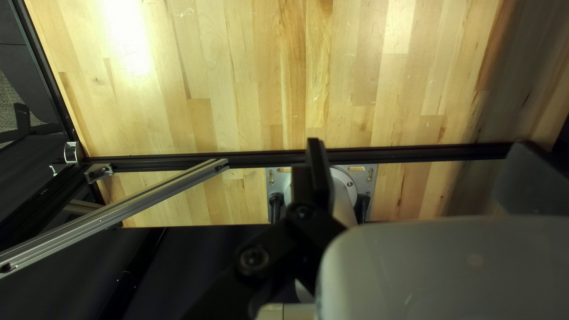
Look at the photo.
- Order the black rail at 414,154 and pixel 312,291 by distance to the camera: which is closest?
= pixel 312,291
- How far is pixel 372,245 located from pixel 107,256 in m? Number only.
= 0.869
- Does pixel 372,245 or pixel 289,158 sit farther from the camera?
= pixel 289,158
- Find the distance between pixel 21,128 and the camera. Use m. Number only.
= 1.487
